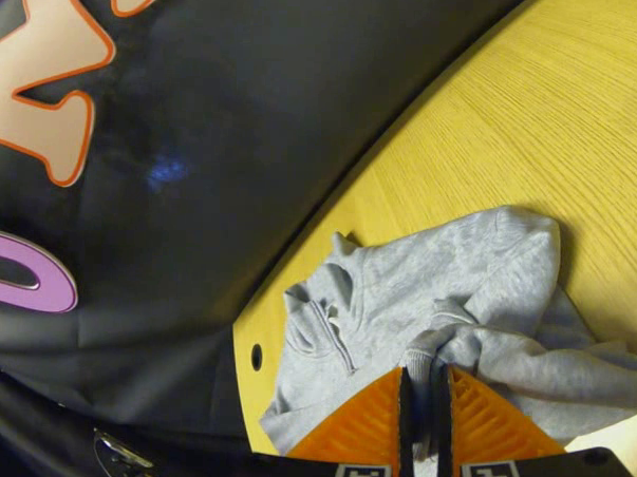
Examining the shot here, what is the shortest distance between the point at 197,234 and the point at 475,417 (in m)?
0.443

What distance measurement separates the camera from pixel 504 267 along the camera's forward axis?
17.7 centimetres

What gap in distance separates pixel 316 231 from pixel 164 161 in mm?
240

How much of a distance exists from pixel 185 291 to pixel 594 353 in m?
0.575

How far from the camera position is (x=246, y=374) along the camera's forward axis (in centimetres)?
60.0

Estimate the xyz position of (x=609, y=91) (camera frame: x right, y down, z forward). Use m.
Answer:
(0.211, -0.134, 0.163)

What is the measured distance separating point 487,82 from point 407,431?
0.353 m

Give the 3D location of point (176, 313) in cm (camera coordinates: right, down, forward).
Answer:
(-28.3, 15.9, 60.2)

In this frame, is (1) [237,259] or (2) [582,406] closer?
(2) [582,406]

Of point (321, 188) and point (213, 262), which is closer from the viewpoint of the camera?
point (321, 188)

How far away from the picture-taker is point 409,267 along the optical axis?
0.267m

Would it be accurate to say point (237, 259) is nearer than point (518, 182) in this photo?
No

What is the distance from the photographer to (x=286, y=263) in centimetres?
54.6

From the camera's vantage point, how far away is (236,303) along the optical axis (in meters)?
0.624

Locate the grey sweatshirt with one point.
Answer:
(465, 296)

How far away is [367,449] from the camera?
8.4cm

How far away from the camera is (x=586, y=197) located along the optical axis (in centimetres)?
17.1

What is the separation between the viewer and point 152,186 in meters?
0.388
